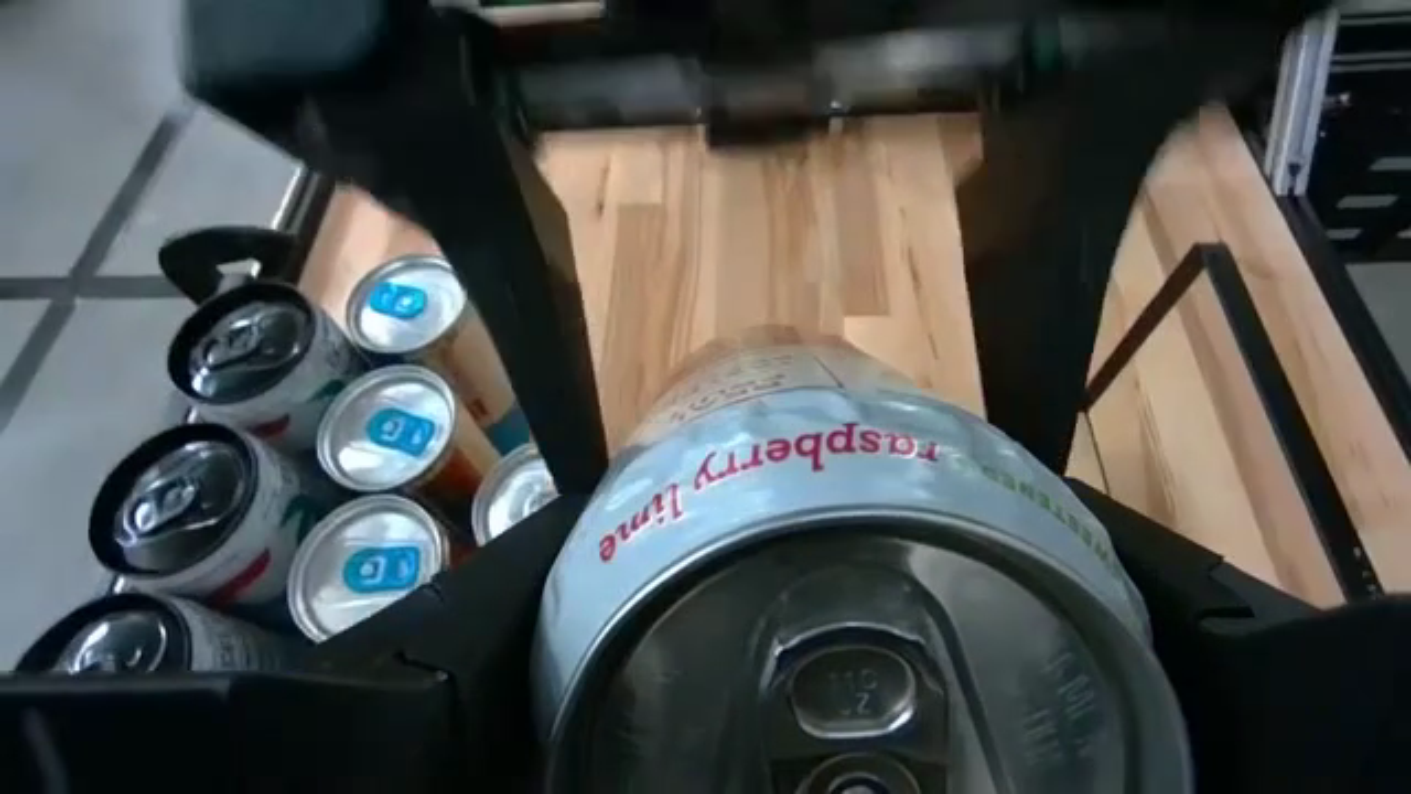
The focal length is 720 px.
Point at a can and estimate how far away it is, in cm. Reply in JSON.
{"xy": [261, 356], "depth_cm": 25.7}
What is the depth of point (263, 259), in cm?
53.0
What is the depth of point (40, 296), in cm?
179.5
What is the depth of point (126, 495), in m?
0.232
